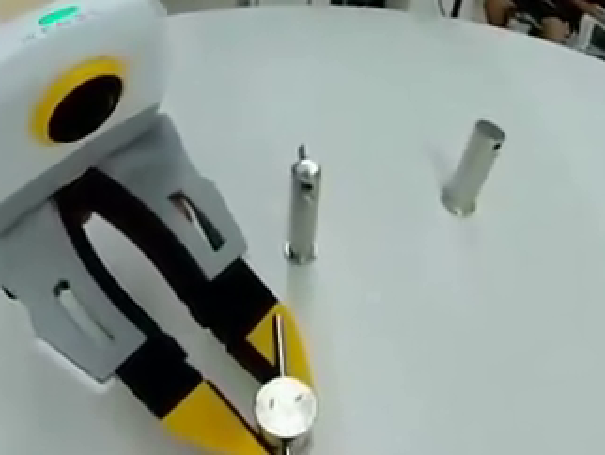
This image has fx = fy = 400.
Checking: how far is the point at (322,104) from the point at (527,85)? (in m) ~0.271 metres
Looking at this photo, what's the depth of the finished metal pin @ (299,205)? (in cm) ~18.4 centimetres
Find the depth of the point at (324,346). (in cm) ~19.0 centimetres
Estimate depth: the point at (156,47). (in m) ~0.088 metres
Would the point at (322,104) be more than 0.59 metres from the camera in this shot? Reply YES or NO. NO
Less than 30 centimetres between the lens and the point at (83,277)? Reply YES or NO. YES
